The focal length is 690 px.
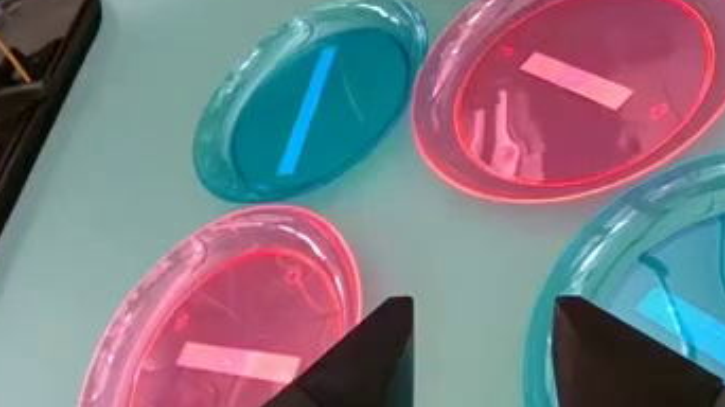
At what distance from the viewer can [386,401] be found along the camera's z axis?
0.241ft

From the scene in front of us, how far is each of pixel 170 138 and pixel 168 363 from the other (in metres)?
0.171

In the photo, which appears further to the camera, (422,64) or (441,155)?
(422,64)

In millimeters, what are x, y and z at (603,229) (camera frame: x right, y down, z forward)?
(88, 10, 245)

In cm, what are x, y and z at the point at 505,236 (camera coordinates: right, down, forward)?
(5.8, 1.3, 27.5)

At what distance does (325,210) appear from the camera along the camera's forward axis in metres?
0.339

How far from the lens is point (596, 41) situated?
1.011 feet

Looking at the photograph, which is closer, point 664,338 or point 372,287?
point 664,338

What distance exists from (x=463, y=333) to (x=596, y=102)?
116mm

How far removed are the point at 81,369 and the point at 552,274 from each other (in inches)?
9.95

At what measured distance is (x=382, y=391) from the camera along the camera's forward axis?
0.073m

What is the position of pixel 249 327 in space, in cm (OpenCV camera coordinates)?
(-5.1, 5.7, 32.1)

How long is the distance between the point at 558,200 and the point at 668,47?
85mm

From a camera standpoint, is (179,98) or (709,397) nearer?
(709,397)

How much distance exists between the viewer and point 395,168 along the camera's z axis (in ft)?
1.081

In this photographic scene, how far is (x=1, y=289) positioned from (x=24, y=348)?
0.070 m

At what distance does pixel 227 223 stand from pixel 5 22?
3690mm

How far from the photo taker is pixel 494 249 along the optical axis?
0.275 metres

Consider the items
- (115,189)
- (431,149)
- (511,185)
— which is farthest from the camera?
(115,189)

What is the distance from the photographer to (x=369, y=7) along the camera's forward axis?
402 mm

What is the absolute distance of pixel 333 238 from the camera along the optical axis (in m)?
0.309

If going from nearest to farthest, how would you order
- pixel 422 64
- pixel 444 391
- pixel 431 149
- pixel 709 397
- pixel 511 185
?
pixel 709 397, pixel 444 391, pixel 511 185, pixel 431 149, pixel 422 64

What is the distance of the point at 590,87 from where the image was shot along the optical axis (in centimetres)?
29.5
